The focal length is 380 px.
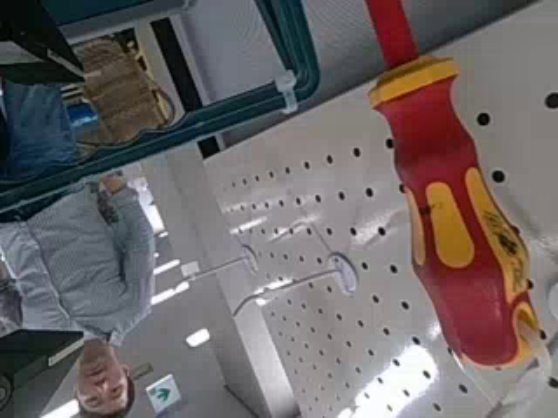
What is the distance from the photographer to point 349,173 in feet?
0.89

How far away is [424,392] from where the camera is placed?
29.2 centimetres

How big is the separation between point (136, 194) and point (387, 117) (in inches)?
57.81

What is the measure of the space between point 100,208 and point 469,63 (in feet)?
4.68

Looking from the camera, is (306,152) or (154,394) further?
(154,394)

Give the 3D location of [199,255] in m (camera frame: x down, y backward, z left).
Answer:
(0.331, -2.682, 0.569)

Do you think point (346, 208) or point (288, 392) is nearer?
point (346, 208)

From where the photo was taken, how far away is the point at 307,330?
41.7 cm

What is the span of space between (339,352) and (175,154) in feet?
7.11

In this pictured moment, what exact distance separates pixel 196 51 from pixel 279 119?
17.4 centimetres

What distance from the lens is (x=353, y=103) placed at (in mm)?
247

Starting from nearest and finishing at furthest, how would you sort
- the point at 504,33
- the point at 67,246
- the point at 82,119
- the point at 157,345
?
the point at 504,33
the point at 67,246
the point at 82,119
the point at 157,345

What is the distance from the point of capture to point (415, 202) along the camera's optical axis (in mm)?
120

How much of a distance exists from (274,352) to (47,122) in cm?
190.2

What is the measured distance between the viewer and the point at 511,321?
115mm

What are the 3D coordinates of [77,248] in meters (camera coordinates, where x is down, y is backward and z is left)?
(0.141, -1.318, 0.723)

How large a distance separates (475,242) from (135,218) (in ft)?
4.69

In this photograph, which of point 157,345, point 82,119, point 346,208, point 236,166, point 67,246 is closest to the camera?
point 346,208

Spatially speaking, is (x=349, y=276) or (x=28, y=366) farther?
(x=349, y=276)

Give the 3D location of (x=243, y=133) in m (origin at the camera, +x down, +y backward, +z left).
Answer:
(-0.088, -0.438, 0.042)

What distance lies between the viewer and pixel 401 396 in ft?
1.05

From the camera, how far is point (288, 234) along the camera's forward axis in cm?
37.2

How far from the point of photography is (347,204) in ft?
0.94
